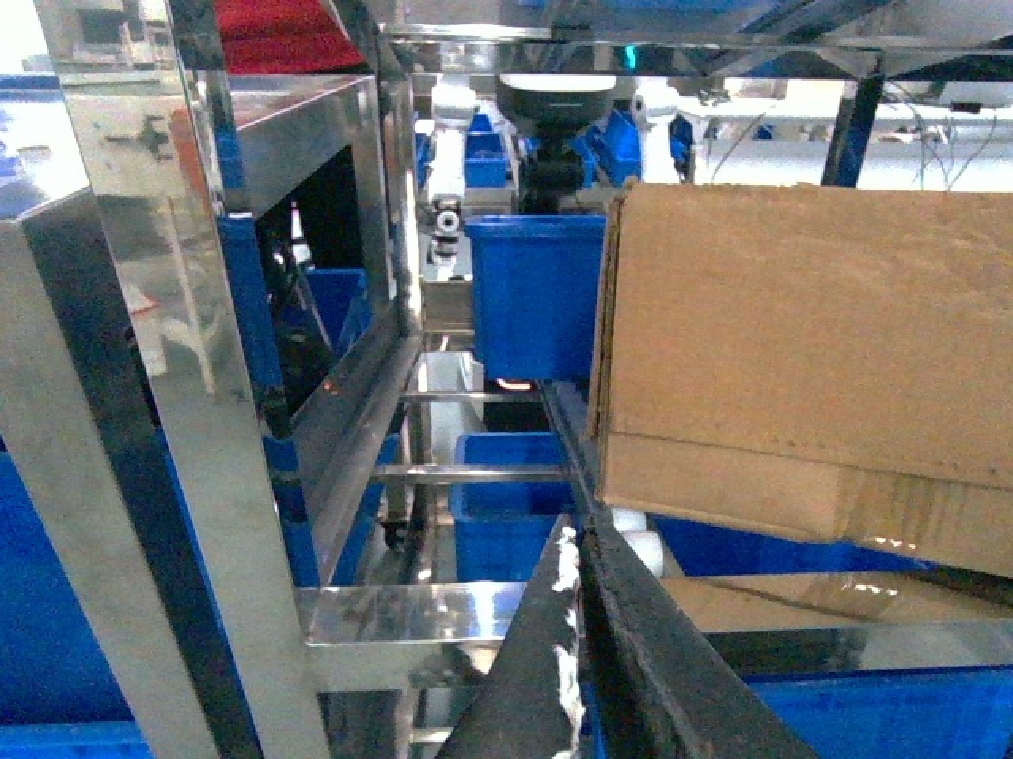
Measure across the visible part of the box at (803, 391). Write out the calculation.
Real span: about 20.4 cm
Edge pixels: (798, 540), (810, 186)
Span in the image = sqrt((810 - 798)^2 + (540 - 186)^2) = 354 px
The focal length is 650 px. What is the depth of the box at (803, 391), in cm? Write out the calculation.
Distance from the camera = focal length * real span / span in the image = 650 * 20.4 / 354 = 37.5 cm
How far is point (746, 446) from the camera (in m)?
0.376
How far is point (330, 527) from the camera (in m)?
0.449
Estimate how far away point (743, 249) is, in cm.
34.4
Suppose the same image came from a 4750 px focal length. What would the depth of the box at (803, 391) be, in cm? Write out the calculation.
Distance from the camera = focal length * real span / span in the image = 4750 * 20.4 / 354 = 273.7 cm
